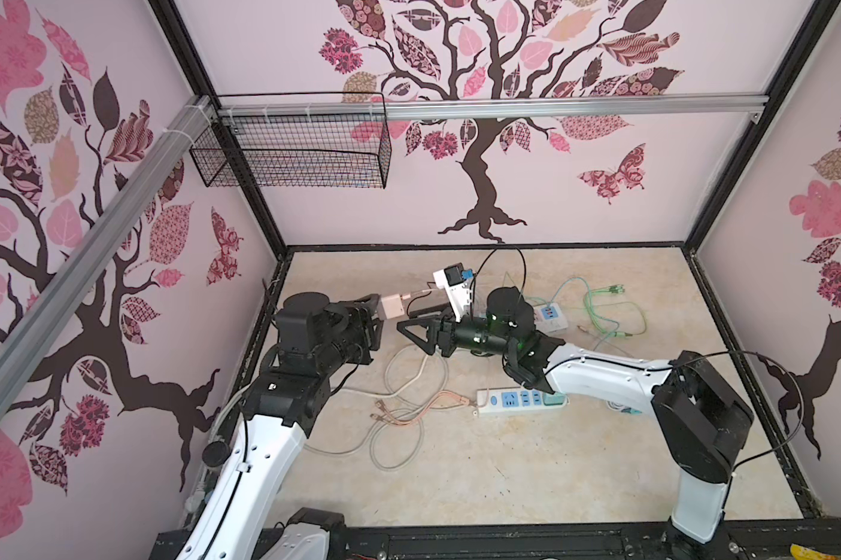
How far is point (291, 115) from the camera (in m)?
0.921
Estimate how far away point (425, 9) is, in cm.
81.5
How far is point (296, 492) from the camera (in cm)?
82.8
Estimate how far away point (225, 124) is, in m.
0.934
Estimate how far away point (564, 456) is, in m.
0.871
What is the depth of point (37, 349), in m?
0.533
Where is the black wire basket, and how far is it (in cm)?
(334, 140), 96.8 cm
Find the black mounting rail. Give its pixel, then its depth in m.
(621, 554), 0.760 m
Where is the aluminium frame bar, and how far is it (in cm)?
(184, 130), 81.1 cm
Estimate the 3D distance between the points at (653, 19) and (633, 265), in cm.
58.5
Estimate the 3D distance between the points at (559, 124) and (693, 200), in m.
0.471
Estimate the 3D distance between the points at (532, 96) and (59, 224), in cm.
85.6
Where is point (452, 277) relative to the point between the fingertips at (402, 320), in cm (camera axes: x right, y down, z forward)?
8.9, -7.4, -5.0
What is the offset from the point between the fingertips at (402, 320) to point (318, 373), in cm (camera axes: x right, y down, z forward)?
-7.5, 5.1, -20.7
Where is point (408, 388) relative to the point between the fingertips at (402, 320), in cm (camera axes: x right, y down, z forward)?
-1.7, 16.4, 19.5
